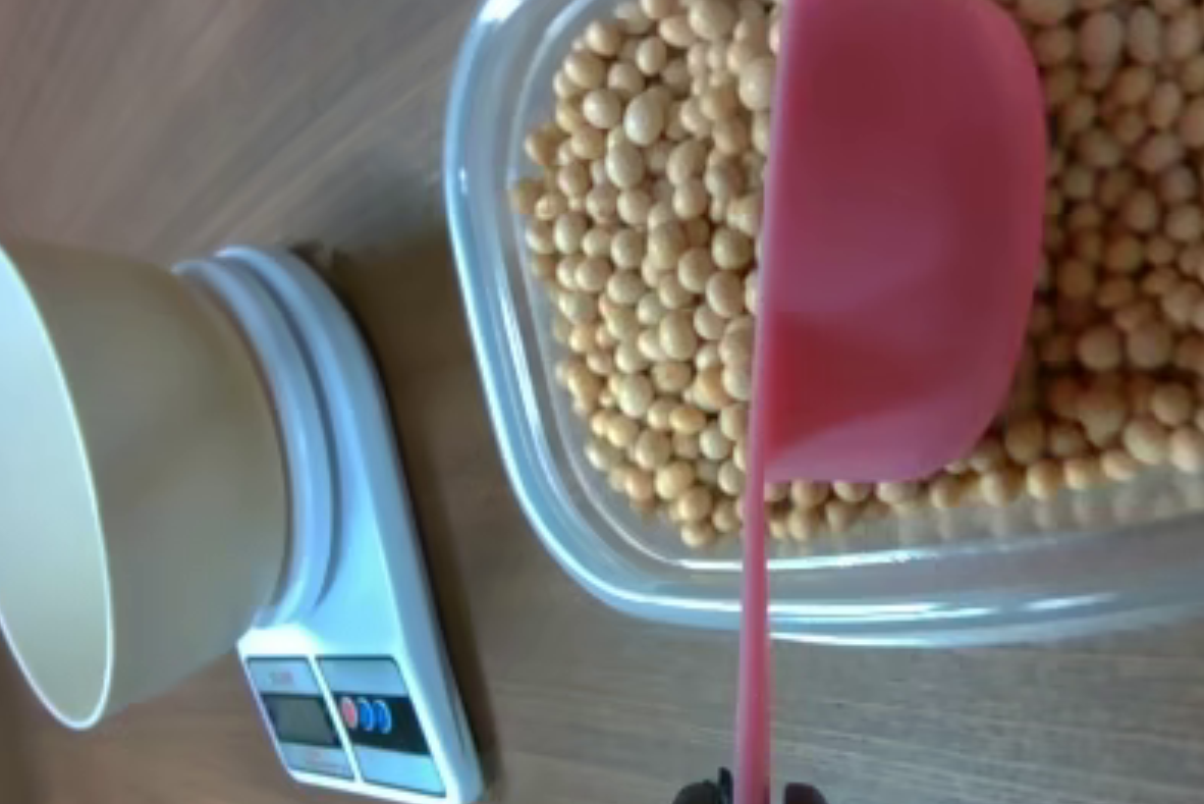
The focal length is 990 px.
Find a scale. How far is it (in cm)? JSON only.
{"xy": [346, 667], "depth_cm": 37.1}
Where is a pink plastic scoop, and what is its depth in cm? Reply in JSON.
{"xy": [909, 136], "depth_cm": 11.4}
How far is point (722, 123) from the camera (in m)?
0.161
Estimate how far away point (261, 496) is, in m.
0.318
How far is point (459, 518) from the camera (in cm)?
33.8
